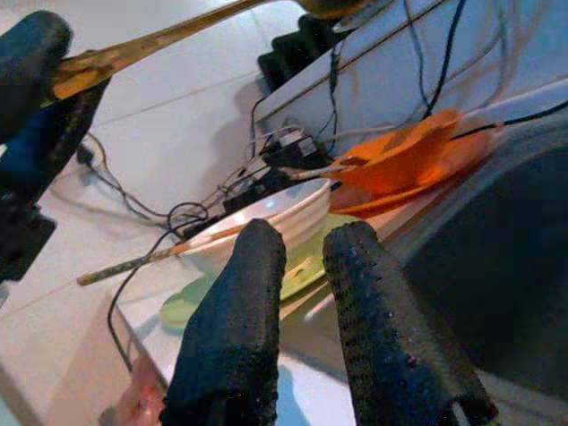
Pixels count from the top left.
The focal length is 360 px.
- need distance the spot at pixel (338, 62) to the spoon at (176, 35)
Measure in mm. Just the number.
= 539
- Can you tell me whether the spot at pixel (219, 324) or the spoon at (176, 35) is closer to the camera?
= spot at pixel (219, 324)
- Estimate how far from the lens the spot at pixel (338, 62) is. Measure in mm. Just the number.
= 646
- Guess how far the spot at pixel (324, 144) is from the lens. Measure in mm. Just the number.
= 815
